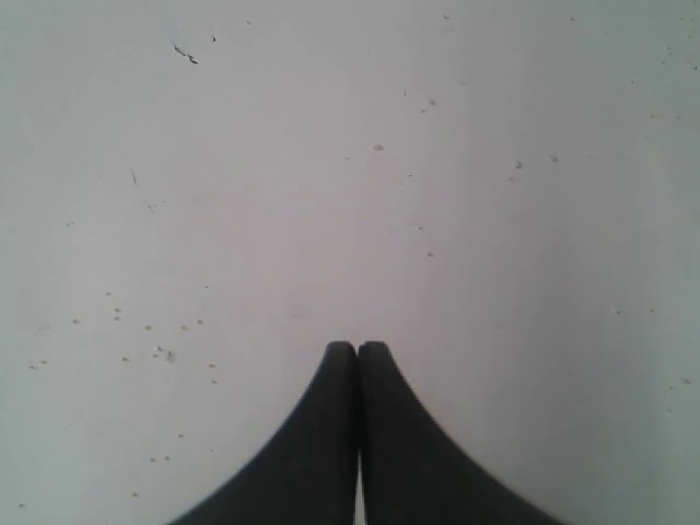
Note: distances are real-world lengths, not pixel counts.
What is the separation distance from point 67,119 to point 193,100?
59 mm

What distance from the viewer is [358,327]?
259mm

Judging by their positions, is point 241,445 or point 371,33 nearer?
point 241,445

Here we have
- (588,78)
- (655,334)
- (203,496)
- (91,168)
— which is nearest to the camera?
(203,496)

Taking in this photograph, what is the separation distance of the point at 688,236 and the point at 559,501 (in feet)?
0.502

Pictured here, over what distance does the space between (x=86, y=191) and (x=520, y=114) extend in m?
0.223

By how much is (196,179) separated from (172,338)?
0.076 m

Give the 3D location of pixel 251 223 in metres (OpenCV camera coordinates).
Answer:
(-0.047, -0.007, 0.262)

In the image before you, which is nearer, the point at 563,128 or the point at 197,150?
the point at 197,150

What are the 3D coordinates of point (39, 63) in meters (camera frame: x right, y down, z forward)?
(-0.149, -0.084, 0.262)

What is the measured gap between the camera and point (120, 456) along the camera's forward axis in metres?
0.232

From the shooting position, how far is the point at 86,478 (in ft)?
0.751

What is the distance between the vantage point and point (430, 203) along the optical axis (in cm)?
27.6

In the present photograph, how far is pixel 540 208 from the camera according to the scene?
284 millimetres

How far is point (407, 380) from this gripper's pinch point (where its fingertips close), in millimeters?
144

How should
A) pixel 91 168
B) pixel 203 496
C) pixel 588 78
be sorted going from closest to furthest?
pixel 203 496
pixel 91 168
pixel 588 78

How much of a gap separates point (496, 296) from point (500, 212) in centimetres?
4.4

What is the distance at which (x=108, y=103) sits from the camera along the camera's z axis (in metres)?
0.263

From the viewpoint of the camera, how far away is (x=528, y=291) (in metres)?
0.274

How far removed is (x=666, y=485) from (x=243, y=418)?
0.207m

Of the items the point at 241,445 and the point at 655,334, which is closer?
the point at 241,445

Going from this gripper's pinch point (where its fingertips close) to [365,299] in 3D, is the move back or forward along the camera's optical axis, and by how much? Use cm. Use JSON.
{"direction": "forward", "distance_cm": 14.3}

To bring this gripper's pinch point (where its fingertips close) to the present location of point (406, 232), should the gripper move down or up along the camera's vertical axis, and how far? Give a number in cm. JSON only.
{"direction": "up", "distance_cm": 3.5}

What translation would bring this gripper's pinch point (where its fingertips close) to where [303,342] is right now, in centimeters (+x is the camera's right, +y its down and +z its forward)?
(-2.3, 1.7, 13.4)

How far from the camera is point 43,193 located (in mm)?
251

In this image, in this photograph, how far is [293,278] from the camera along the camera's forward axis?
25.9cm

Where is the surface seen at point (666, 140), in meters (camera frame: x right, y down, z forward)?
(0.175, -0.054, 0.300)
